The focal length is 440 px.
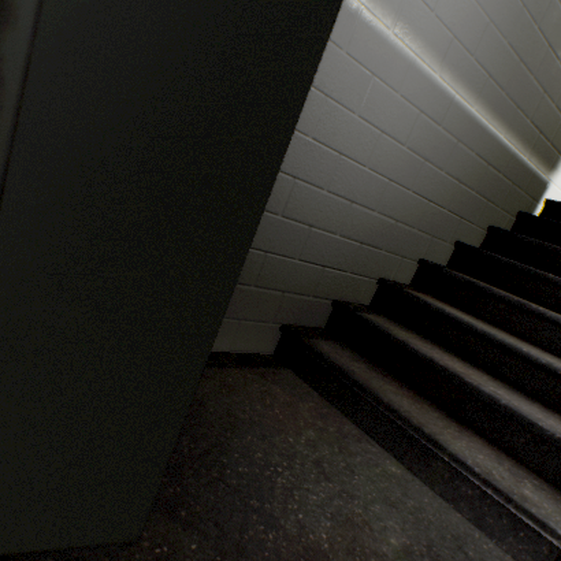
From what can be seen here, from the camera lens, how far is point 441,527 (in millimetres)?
1373

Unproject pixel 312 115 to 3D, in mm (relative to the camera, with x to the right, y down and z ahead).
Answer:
(120, -650, 1813)

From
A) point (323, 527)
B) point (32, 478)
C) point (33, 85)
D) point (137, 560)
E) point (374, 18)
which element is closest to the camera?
point (33, 85)

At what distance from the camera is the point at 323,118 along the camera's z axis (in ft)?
6.08

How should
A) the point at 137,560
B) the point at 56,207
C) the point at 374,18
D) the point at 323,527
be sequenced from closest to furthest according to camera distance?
the point at 56,207, the point at 137,560, the point at 323,527, the point at 374,18

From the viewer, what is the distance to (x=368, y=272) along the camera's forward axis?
8.10 ft

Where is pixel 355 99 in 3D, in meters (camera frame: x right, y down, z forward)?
(0.30, -0.75, 1.92)

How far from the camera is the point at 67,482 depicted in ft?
2.41

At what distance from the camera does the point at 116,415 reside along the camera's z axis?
2.41 feet

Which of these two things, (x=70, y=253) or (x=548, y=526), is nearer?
(x=70, y=253)

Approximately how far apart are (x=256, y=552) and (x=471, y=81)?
7.69 ft

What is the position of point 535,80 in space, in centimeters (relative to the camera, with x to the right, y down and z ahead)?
(144, -113, 271)

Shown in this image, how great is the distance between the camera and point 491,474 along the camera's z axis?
147 cm

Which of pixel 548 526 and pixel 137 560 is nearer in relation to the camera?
pixel 137 560

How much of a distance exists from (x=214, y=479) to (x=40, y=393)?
2.14 ft

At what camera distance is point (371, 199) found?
7.33 ft

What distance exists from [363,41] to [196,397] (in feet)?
5.00

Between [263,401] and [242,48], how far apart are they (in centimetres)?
134

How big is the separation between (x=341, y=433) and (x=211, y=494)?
0.75 m

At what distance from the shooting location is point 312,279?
2.20 m

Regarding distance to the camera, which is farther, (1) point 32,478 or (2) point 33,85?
(1) point 32,478

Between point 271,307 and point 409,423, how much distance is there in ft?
2.64

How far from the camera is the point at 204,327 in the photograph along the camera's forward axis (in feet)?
2.49
